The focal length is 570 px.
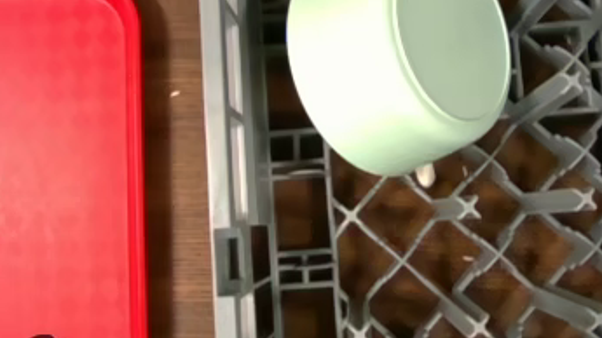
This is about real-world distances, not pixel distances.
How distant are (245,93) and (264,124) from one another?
0.154ft

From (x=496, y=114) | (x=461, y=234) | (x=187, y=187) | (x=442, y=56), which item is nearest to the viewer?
(x=442, y=56)

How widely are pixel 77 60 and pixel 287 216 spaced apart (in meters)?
0.17

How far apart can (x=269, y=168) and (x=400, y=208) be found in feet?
0.26

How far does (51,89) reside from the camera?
0.37 metres

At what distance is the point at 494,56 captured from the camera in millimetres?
262

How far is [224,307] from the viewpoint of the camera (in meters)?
0.25

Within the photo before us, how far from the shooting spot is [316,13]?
0.793 feet

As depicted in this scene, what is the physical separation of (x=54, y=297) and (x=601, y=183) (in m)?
0.33

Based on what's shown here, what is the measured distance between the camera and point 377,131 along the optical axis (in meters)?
0.24

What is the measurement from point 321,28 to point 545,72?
0.528ft

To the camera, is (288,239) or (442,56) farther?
(288,239)

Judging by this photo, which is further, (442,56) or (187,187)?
(187,187)

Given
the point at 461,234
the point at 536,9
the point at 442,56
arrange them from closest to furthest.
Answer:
the point at 442,56, the point at 536,9, the point at 461,234

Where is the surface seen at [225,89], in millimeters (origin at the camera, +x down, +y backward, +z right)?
(-36, -256, -33)

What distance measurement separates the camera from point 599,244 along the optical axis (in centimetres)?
29.6

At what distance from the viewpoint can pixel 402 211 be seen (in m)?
0.33

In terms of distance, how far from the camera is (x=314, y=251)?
0.33m

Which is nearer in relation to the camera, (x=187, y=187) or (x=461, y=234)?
(x=461, y=234)

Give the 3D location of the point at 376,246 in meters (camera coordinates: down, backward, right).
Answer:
(0.045, -0.331, 0.044)

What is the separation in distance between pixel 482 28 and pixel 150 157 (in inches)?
8.36

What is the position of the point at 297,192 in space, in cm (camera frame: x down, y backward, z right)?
(1.4, -34.3, -0.1)

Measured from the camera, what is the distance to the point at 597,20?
0.31 meters
